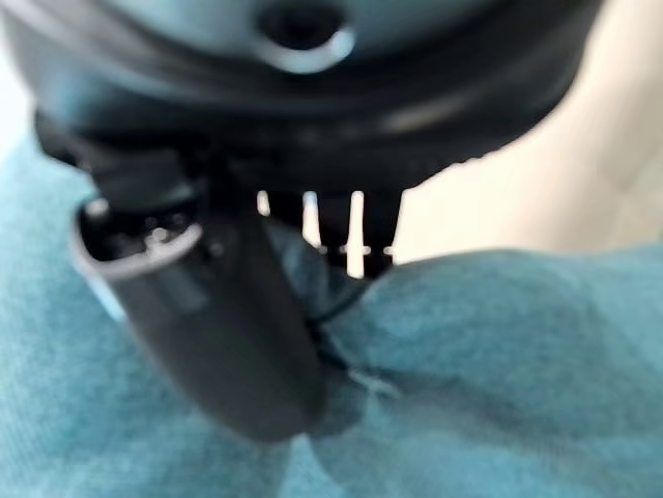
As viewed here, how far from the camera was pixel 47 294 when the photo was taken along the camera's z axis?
0.266 feet

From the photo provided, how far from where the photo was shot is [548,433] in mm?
86

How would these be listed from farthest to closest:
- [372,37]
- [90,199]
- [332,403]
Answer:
[332,403]
[90,199]
[372,37]

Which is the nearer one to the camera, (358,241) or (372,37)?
(372,37)

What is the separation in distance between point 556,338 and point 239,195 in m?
0.095

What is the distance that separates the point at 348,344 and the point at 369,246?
0.038 metres

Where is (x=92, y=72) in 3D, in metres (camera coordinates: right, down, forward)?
(-0.032, -0.025, 0.042)

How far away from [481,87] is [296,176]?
0.120ft

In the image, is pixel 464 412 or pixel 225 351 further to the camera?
pixel 464 412

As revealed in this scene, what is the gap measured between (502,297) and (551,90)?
0.055 metres

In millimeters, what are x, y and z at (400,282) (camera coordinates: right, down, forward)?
(20, 7, 92)

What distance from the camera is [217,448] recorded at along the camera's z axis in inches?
3.10

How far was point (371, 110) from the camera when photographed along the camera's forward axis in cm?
4.8

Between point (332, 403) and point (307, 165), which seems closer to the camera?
point (307, 165)

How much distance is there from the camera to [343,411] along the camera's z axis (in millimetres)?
87

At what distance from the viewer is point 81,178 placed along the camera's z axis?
0.273ft

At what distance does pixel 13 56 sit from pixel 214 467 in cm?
9.1

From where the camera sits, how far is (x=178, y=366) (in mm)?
62

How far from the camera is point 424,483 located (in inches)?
3.27

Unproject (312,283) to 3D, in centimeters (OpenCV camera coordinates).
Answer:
(-0.6, 0.7, 9.4)

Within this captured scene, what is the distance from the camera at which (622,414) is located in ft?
0.283

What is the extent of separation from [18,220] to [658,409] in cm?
18.5

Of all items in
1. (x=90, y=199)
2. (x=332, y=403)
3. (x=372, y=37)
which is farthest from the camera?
(x=332, y=403)
